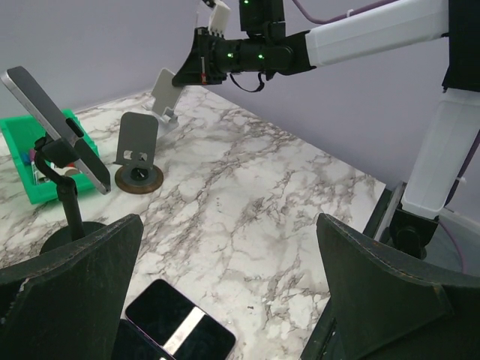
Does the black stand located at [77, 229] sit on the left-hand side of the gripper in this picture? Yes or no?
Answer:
yes
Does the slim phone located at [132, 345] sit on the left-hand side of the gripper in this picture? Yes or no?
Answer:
yes
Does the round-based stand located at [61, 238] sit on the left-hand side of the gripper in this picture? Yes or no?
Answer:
yes
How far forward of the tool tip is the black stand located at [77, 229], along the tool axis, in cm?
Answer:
13 centimetres
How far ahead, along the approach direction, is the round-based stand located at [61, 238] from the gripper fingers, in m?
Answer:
0.14 metres
